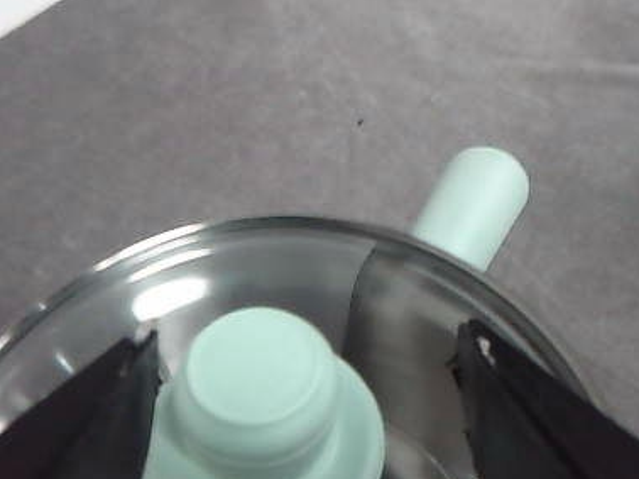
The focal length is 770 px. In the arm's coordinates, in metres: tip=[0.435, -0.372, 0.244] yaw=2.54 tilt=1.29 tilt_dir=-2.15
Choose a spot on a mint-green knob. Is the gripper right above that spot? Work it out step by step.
Mint-green knob: at (262, 425)
Going straight down, the gripper lands at: (330, 452)
Error right in the image: about -0.011 m
Error up in the image: about 0.001 m
Image right, in the arm's axes = (cos(yaw), sin(yaw)) = (cos(2.54), sin(2.54)) = (-0.824, 0.566)
Image up, in the arm's axes = (-sin(yaw), cos(yaw)) = (-0.566, -0.824)
Move = error right * image right + error up * image up = -0.011 * (-0.824, 0.566) + 0.001 * (-0.566, -0.824) = (0.008, -0.007) m
Goal = tip + move = (0.435, -0.372) + (0.008, -0.007) = (0.443, -0.379) m
Length of the move = sqrt(0.008^2 + (-0.007)^2) = 0.011 m
Lined up (within 0.02 m)? 0.011 < 0.02, so yes
